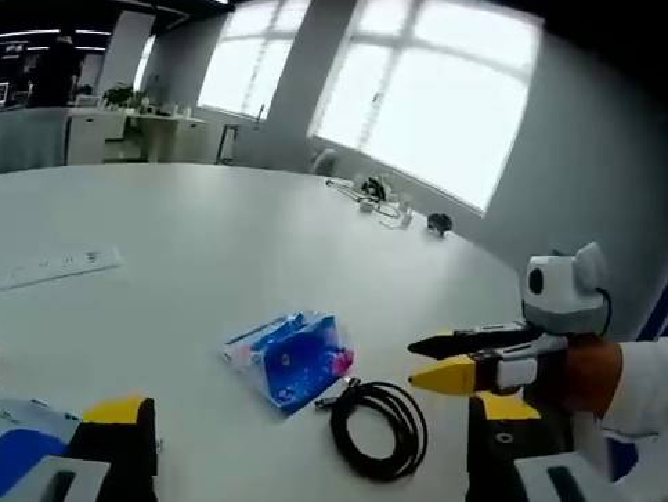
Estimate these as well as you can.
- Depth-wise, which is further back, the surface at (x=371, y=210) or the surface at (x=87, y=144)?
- the surface at (x=87, y=144)
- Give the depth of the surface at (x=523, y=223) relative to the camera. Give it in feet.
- 5.7 ft
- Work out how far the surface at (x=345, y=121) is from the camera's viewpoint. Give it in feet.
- 8.1 ft
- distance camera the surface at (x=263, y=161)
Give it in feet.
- 9.9 ft
